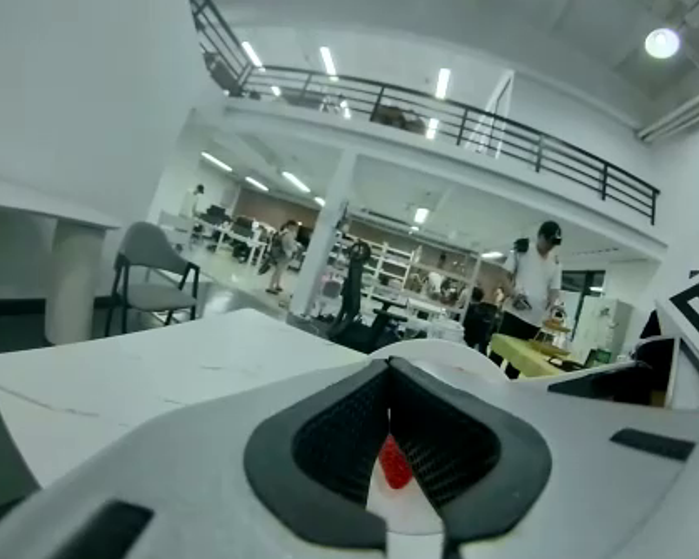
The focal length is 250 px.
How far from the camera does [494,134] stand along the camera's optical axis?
3103mm

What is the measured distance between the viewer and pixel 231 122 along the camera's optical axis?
346.8cm

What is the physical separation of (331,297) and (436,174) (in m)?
2.273

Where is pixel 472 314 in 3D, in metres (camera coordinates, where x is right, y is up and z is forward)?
(1.577, -0.493, 3.060)

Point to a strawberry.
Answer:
(392, 466)

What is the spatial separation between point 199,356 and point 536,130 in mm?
4496

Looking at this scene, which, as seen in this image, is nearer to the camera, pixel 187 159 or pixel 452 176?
pixel 452 176

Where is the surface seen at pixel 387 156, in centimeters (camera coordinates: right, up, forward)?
(49.7, 165.0, 308.1)

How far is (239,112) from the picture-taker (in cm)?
344.3

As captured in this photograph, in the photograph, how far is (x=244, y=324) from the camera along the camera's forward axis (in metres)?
0.702

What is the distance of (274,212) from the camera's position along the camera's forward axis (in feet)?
19.446

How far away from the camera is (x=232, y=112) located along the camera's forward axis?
3.470m

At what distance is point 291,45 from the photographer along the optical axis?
4.620m

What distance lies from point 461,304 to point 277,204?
4.749 metres

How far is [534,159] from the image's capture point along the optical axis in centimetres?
294.7

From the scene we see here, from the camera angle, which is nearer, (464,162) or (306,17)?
(464,162)

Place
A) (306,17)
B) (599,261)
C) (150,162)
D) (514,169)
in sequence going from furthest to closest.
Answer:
1. (599,261)
2. (306,17)
3. (514,169)
4. (150,162)

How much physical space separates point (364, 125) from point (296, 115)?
41.27 inches
